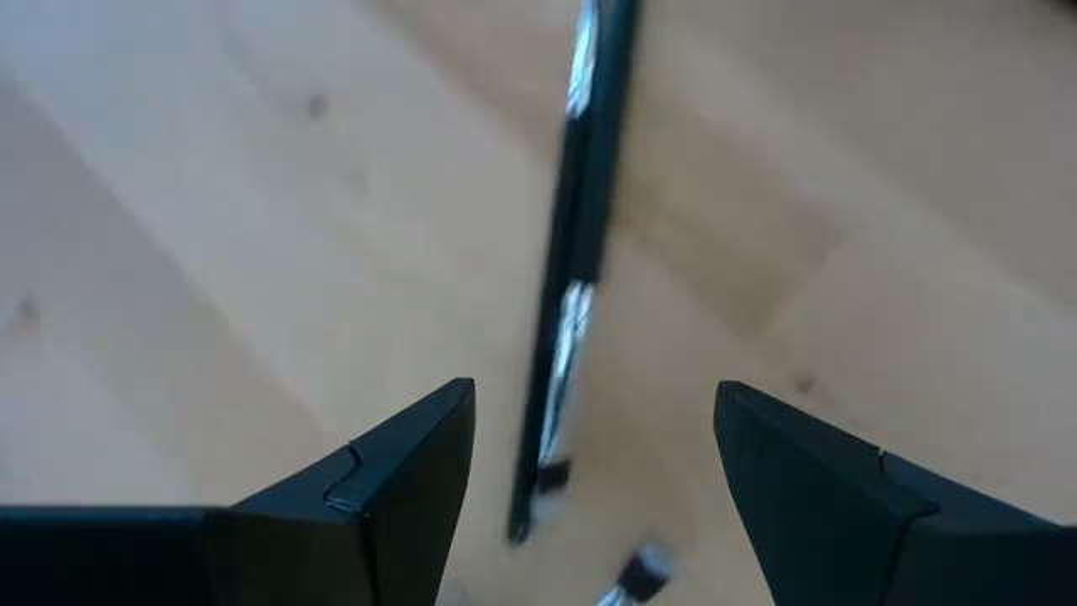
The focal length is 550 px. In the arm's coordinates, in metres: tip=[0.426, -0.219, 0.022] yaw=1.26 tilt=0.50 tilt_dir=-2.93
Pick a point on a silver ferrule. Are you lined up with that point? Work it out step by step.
Silver ferrule: pixel (574, 320)
Where the gripper would land: (610, 394)
Error right in the image ≈ -0.009 m
Error up in the image ≈ 0.018 m
Image right, in the arm's axes = (cos(yaw), sin(yaw)) = (cos(1.26), sin(1.26)) = (0.306, 0.952)
Image up, in the arm's axes = (-sin(yaw), cos(yaw)) = (-0.952, 0.306)
Move = error right × image right + error up × image up = -0.009 × (0.306, 0.952) + 0.018 × (-0.952, 0.306) = (-0.020, -0.003) m
Goal = tip + move = (0.426, -0.219) + (-0.020, -0.003) = (0.406, -0.222) m
Distance to move = √((-0.020)² + (-0.003)²) = 0.02022 m
Lined up (within 0.02 m)? 0.02022 ≥ 0.02, so no
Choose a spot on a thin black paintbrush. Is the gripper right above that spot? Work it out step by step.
Thin black paintbrush: pixel (603, 31)
Where the gripper would land: (610, 394)
Error right in the image ≈ 0.000 m
Error up in the image ≈ 0.088 m
Image right, in the arm's axes = (cos(yaw), sin(yaw)) = (cos(1.26), sin(1.26)) = (0.306, 0.952)
Image up, in the arm's axes = (-sin(yaw), cos(yaw)) = (-0.952, 0.306)
Move = error right × image right + error up × image up = 0.000 × (0.306, 0.952) + 0.088 × (-0.952, 0.306) = (-0.084, 0.027) m
Goal = tip + move = (0.426, -0.219) + (-0.084, 0.027) = (0.342, -0.192) m
Distance to move = √((-0.084)² + 0.027²) = 0.088 m
Lined up (within 0.02 m)? 0.088 ≥ 0.02, so no
